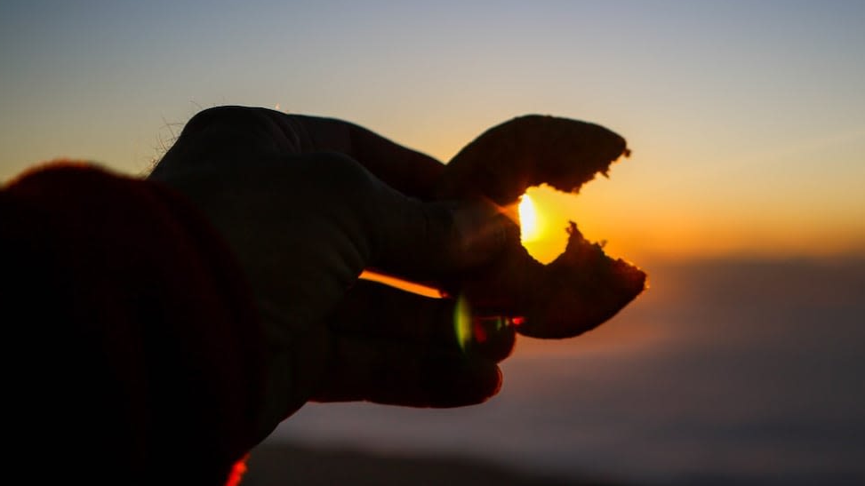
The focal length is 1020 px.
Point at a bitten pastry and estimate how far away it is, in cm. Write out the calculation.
Pixel: (581, 260)
Edge pixels: (519, 117), (566, 337)
Size in the image = √((566 − 519)² + (337 − 117)²) = 225 px
True size ≈ 6.2 cm
Depth = focal length × true size ÷ size in the image = 1020 × 6.2 ÷ 225 = 28.1 cm
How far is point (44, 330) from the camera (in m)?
0.17
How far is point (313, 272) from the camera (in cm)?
22.2
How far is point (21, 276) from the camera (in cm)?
16.7
